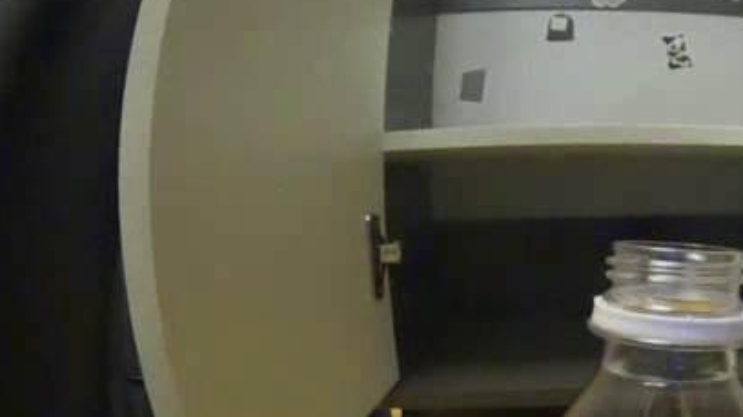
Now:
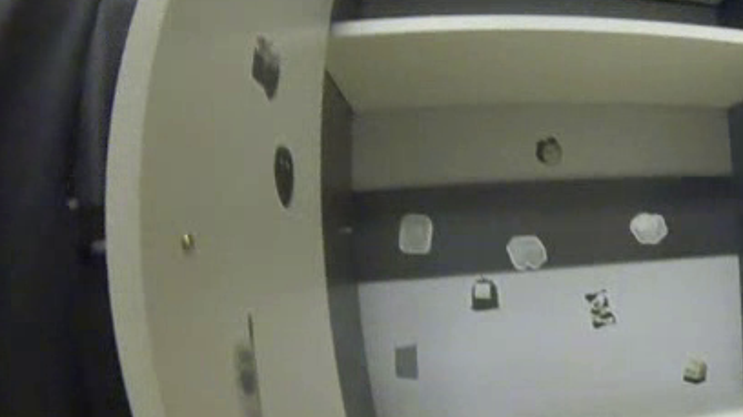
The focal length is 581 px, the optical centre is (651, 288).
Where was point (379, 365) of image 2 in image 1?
[445, 87]
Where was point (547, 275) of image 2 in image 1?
[625, 16]
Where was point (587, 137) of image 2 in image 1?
out of view
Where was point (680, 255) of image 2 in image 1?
out of view
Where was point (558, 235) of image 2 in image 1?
out of view
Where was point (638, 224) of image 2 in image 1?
out of view
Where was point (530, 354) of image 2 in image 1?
[602, 87]
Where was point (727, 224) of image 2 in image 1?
out of view
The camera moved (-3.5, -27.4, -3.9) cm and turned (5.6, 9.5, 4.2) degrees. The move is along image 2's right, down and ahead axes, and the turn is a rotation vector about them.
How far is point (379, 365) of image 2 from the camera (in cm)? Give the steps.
Match in image 1: (445, 87)
Lens distortion: too large to triangulate
Depth by eye ≈ 62.1 cm
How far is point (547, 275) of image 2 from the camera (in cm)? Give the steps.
Match in image 1: (625, 16)
Lens distortion: too large to triangulate
Depth by eye ≈ 67.9 cm
